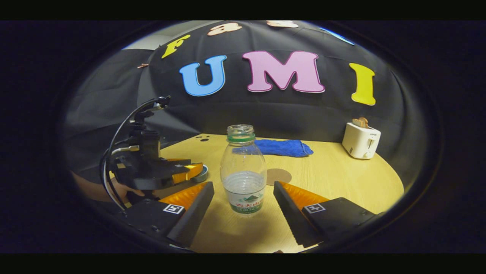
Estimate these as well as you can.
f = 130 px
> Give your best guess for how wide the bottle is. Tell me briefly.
About 6.8 cm across.
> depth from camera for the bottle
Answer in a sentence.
It's 16.7 cm away.
